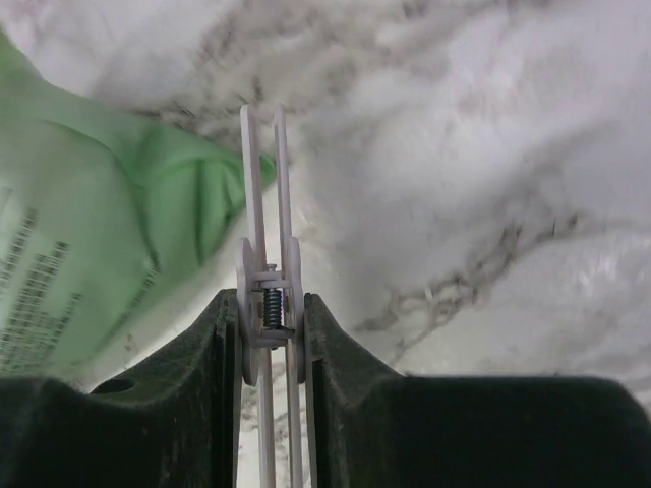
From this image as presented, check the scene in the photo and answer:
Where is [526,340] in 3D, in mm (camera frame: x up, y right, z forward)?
(-39, 80, 183)

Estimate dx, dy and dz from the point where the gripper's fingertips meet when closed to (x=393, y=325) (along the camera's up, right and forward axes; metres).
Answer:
(-0.017, 0.047, 0.052)

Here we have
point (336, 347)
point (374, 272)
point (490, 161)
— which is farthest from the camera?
point (374, 272)

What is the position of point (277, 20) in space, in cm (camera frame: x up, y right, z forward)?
(9.9, -2.2, 19.4)

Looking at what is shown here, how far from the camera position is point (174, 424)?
61 mm

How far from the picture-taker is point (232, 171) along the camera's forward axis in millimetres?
197

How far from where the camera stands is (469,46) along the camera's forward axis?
0.565 feet

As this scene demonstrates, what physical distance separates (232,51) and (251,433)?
0.642ft

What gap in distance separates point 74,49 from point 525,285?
0.840ft

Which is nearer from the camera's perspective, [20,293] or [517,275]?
[20,293]

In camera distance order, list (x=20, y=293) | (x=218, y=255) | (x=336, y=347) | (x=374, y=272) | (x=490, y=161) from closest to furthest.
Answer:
(x=336, y=347) < (x=20, y=293) < (x=490, y=161) < (x=374, y=272) < (x=218, y=255)

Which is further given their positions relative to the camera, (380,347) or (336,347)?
(380,347)

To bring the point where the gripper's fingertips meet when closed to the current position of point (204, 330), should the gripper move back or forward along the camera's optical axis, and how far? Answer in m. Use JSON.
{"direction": "back", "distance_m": 0.044}

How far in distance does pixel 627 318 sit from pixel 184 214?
0.179m

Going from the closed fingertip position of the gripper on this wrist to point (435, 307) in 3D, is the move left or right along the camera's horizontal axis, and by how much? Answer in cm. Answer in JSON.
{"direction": "right", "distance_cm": 6.4}

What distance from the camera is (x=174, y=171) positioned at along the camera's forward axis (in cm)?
19.0

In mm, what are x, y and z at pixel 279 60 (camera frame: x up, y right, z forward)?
(82, -21, 197)

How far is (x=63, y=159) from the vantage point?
0.512ft

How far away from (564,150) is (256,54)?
0.438 ft

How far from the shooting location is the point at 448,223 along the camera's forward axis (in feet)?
0.609

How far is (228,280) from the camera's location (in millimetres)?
225

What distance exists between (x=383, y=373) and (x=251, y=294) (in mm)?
63

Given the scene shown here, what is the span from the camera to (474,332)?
0.189 metres

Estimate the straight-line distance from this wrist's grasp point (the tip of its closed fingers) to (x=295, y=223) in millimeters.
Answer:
66

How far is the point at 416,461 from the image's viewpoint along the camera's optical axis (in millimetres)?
32

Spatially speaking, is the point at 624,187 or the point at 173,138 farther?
the point at 173,138

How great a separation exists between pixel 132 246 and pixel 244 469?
0.478ft
